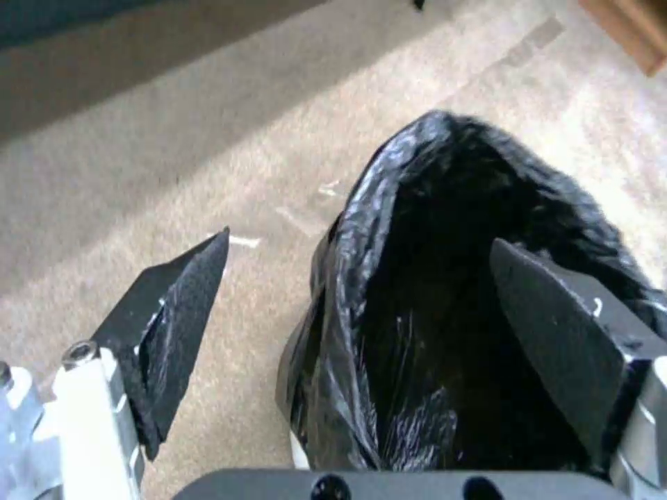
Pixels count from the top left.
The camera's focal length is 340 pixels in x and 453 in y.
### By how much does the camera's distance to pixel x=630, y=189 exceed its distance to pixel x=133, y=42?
289 millimetres.

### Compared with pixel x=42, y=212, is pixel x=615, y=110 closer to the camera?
No.

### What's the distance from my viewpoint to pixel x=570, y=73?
944 millimetres.

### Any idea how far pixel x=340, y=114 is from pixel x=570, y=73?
750 millimetres.

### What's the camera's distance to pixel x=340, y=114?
620 millimetres.

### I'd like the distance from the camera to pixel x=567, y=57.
970 millimetres.

